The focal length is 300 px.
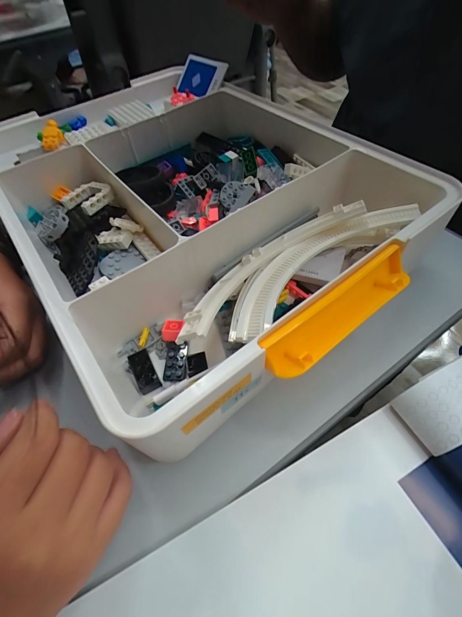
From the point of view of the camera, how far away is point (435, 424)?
184 millimetres

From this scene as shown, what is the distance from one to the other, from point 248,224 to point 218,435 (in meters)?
0.17

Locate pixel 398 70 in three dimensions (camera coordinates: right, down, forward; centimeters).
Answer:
(26.6, -37.8, 47.4)

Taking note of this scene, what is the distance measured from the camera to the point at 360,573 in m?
0.16

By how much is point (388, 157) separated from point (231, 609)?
1.123 feet

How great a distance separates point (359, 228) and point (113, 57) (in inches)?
42.52

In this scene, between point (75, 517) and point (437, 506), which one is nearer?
point (75, 517)

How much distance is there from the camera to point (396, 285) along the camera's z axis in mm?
201

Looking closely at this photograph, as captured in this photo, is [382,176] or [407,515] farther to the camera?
[382,176]

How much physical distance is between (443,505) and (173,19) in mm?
911

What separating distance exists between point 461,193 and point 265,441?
0.23m

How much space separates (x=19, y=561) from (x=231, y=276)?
0.664 feet

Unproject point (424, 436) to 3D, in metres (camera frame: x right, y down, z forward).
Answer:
(0.123, 0.081, 0.189)

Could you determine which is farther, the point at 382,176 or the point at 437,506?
the point at 382,176

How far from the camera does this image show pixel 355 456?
0.634 ft

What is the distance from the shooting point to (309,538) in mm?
173

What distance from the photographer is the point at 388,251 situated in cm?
20.7

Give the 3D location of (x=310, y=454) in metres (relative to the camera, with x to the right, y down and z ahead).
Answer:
(0.052, 0.096, 0.196)

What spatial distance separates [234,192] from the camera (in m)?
0.31

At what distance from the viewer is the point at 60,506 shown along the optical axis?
0.455 feet

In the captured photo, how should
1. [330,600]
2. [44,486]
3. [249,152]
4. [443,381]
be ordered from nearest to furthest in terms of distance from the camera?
[44,486] < [330,600] < [443,381] < [249,152]

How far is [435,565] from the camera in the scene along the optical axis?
0.533 ft

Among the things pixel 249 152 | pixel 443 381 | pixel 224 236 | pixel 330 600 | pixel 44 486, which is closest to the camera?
pixel 44 486
